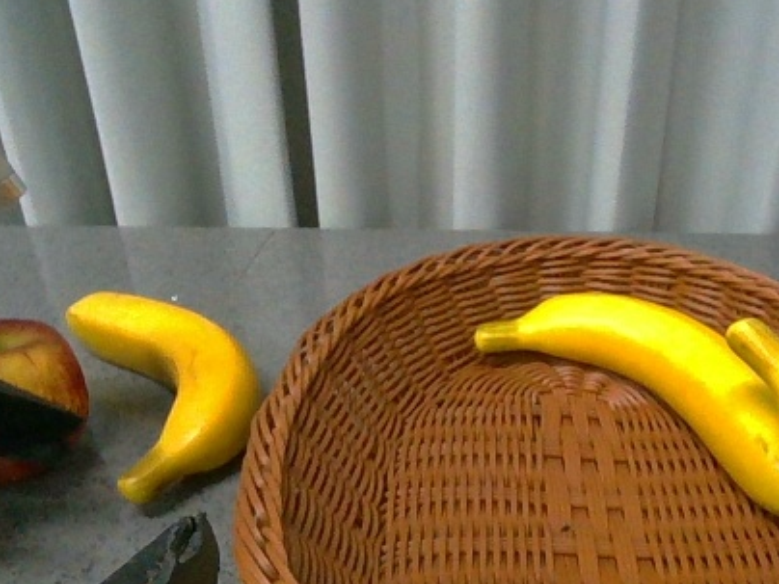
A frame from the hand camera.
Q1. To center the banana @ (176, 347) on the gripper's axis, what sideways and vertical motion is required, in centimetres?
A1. The in-plane displacement from the gripper axis to the banana @ (176, 347) amounts to 14.2 centimetres to the left and 11.9 centimetres down.

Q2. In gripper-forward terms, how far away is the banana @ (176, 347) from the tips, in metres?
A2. In the gripper's forward direction, the gap from the tips to the banana @ (176, 347) measures 0.261 metres.

